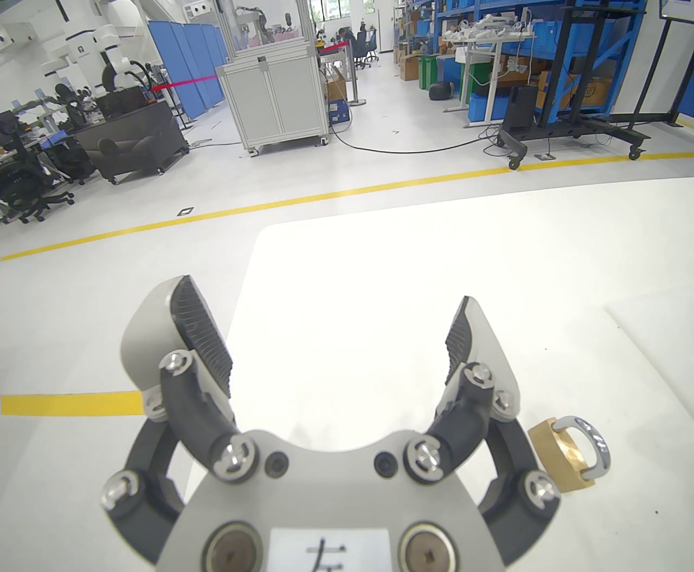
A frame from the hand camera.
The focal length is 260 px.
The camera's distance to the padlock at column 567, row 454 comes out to 0.16 meters.
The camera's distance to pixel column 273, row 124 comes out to 2.65 meters.
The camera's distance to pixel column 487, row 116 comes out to 2.57 meters.
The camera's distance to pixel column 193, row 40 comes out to 4.54 meters.
